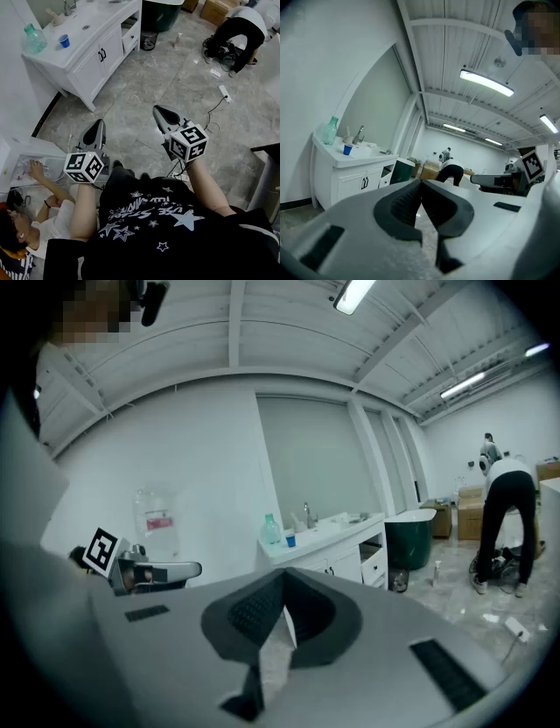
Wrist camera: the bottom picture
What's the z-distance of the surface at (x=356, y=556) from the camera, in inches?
Approx. 34.6 in
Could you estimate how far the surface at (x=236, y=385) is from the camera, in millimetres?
Approx. 1265 mm
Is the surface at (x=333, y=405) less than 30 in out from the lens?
Nope
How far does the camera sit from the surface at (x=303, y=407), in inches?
Approx. 64.9 in
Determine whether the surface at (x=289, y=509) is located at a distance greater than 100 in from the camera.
Nope
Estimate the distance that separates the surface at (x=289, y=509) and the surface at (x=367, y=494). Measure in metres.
Approx. 1.302 m
